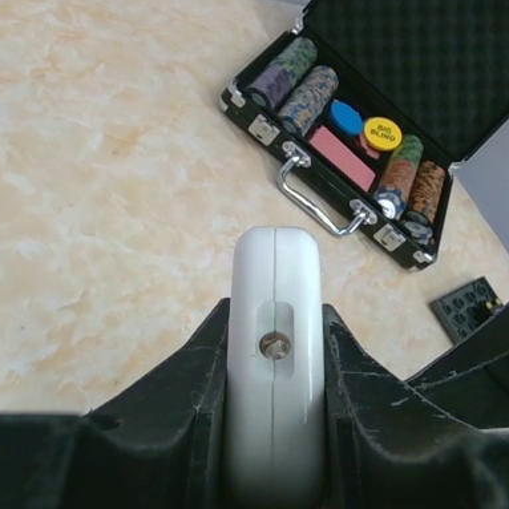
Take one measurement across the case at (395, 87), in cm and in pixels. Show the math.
Real size ≈ 30.1 cm
Edge pixels: (305, 7), (470, 154)
Size in the image = sqrt((470 - 305)^2 + (154 - 7)^2) = 221 px
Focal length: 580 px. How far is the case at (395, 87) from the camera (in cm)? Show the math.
Distance from the camera = focal length * real size / size in the image = 580 * 30.1 / 221 = 79.0 cm
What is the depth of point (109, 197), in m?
0.479
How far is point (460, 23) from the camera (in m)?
0.740
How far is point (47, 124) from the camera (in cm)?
48.3
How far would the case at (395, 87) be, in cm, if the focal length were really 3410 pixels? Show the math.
Distance from the camera = focal length * real size / size in the image = 3410 * 30.1 / 221 = 464.4 cm
